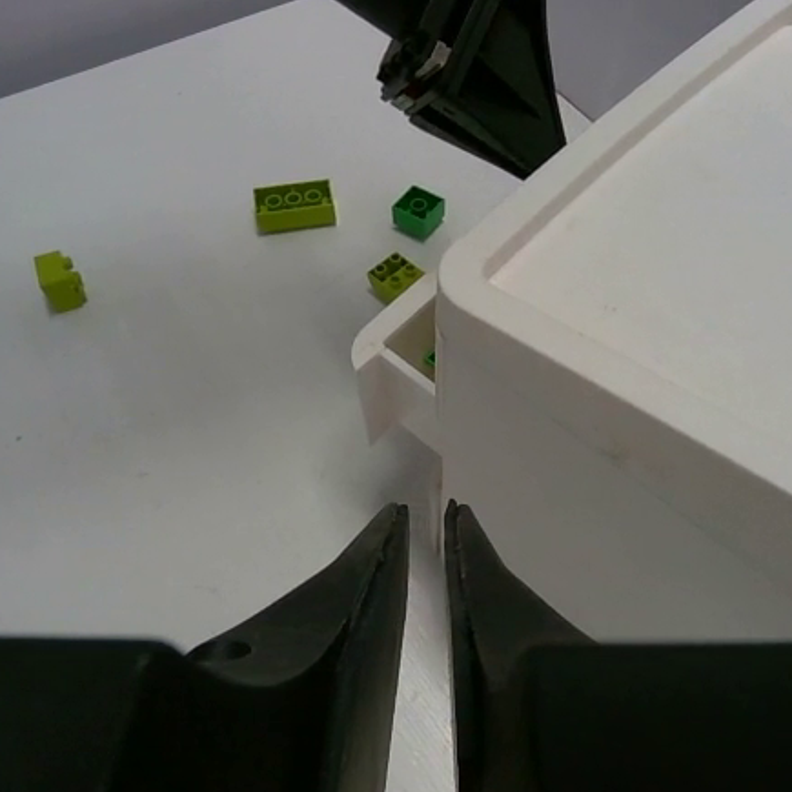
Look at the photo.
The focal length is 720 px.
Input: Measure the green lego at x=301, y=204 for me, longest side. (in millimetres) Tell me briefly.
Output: Estimated 64 millimetres.
